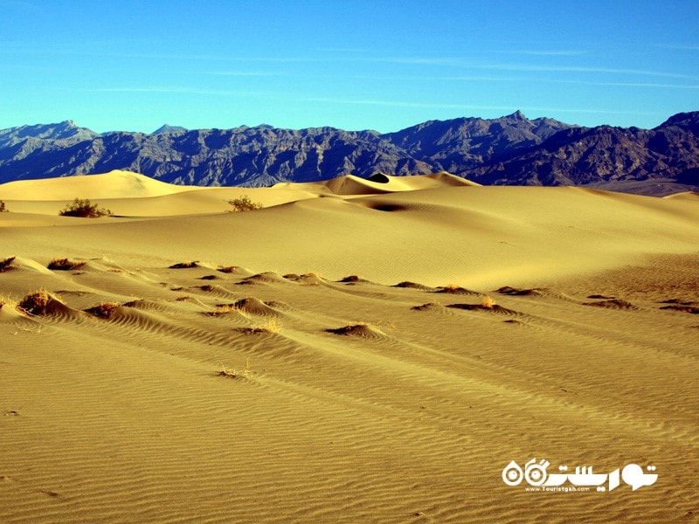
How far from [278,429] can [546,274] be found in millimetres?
24153

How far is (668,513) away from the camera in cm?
696

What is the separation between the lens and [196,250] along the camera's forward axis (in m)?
33.3

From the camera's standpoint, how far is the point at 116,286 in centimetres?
2005

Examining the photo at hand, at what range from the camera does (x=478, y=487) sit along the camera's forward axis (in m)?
7.30

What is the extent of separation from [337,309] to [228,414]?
10.1m

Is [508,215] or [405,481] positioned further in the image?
[508,215]

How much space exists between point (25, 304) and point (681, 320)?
1481cm

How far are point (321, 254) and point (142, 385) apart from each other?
23.4m

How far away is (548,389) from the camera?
12242mm

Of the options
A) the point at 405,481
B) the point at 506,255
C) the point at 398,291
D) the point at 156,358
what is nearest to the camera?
the point at 405,481

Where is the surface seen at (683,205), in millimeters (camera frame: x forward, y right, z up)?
(66625, 27003, 4553)

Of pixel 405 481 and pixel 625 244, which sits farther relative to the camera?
pixel 625 244

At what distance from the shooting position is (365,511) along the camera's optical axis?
6.50m

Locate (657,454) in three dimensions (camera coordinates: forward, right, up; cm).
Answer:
(891, 333, -208)

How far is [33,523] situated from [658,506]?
508 cm

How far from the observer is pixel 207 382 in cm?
1064

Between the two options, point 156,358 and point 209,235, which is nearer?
point 156,358

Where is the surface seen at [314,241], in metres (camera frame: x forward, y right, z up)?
(36.12, -1.55, 0.90)

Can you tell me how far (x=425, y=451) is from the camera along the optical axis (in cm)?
840

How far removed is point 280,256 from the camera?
32.7m

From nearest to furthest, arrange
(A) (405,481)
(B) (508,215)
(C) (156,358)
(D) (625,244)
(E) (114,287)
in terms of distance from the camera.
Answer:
(A) (405,481), (C) (156,358), (E) (114,287), (D) (625,244), (B) (508,215)

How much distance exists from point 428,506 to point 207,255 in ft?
86.6
